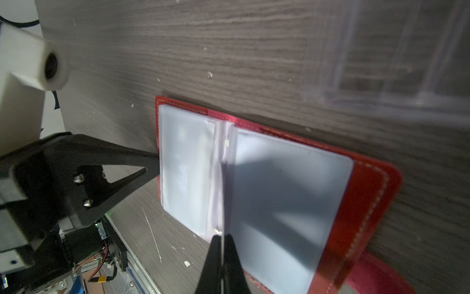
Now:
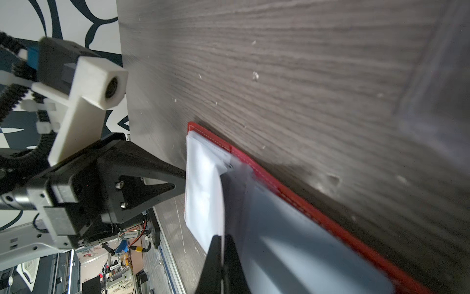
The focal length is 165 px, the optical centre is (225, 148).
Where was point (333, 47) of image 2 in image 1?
[260, 51]
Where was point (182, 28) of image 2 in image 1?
[132, 36]
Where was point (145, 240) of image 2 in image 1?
[107, 269]
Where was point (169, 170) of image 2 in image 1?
moved
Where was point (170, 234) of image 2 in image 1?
[140, 247]
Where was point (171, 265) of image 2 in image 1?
[147, 283]
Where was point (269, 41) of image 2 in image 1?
[217, 47]
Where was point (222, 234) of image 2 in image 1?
moved
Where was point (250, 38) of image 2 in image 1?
[201, 45]
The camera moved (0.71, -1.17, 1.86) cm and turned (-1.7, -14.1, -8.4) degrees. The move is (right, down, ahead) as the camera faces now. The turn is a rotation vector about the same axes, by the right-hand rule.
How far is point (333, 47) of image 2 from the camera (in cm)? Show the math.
Same point in image 1: (260, 51)
Lens distortion: small, but non-square pixels can throw off triangulation
Estimated depth ≈ 5.6 cm
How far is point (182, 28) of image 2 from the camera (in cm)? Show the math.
Same point in image 1: (132, 36)
Lens distortion: small, but non-square pixels can throw off triangulation
Estimated depth ≈ 14.3 cm
